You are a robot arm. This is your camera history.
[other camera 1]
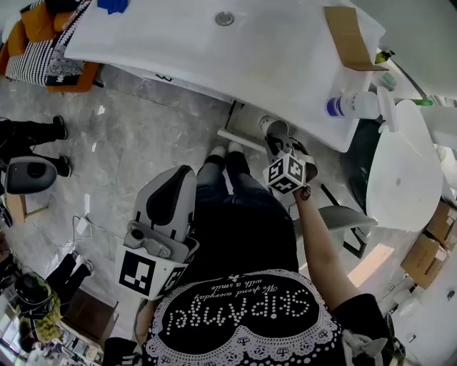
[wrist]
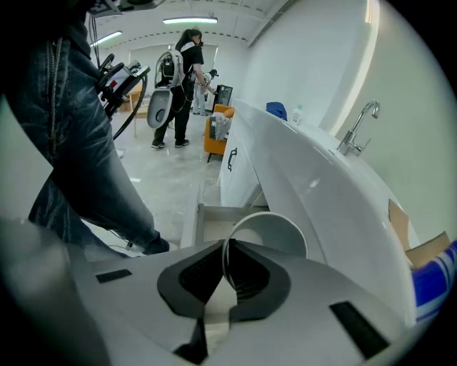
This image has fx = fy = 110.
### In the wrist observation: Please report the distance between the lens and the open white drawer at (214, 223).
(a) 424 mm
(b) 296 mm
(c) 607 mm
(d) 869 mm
b

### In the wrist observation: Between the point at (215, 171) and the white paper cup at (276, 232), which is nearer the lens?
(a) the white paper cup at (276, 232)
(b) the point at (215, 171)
a

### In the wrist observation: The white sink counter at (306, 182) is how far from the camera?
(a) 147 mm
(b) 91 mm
b

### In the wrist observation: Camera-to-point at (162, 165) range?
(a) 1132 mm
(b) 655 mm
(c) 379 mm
a

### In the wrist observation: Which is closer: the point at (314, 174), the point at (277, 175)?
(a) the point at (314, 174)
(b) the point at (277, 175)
a

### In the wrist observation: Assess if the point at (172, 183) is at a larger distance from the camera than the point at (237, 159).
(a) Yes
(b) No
a

